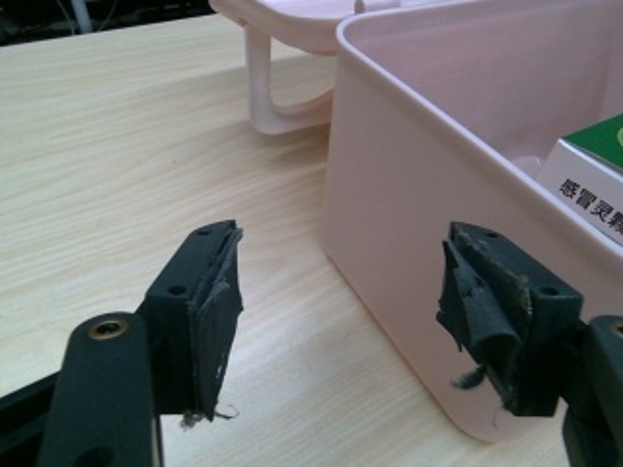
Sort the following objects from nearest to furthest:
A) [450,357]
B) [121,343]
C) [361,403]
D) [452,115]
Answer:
[121,343] → [450,357] → [361,403] → [452,115]

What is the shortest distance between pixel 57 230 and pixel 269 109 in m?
0.15

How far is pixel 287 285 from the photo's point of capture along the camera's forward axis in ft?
0.78

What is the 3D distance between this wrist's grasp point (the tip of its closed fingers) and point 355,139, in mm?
81

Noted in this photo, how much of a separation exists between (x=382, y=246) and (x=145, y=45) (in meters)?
0.36

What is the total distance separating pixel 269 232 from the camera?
26.2 centimetres

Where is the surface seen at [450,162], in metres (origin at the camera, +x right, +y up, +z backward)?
(0.044, 0.022, -0.133)

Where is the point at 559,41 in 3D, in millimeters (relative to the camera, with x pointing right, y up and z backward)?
(149, 115, -253)

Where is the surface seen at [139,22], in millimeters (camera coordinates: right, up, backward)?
(-725, 890, -1762)

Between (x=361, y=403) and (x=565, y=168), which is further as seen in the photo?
(x=565, y=168)

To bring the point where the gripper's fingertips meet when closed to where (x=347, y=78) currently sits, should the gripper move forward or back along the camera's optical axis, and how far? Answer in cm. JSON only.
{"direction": "forward", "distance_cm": 5.4}

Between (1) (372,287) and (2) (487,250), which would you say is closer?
(2) (487,250)

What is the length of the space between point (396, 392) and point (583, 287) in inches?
4.48

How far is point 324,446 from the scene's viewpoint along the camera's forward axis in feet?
0.59

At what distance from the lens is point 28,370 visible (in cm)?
19.4

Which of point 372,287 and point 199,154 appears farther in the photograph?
point 199,154

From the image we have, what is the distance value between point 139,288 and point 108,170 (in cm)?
10.9

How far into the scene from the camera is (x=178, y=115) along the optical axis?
1.119ft

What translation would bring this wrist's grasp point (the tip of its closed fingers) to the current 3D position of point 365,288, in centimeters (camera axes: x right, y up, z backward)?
(1.9, -2.1, -10.5)

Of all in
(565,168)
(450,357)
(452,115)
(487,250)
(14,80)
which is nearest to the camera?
(487,250)

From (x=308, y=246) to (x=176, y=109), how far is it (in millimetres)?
179

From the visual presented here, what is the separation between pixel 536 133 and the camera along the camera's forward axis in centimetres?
30.0

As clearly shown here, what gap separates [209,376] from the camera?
79 millimetres

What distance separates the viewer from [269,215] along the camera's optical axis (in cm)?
27.3

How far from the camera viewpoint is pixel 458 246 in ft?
0.32

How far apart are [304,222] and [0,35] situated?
205.4 centimetres

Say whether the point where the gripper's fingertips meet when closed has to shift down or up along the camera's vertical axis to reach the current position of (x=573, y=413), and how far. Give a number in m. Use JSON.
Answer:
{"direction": "down", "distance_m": 0.022}
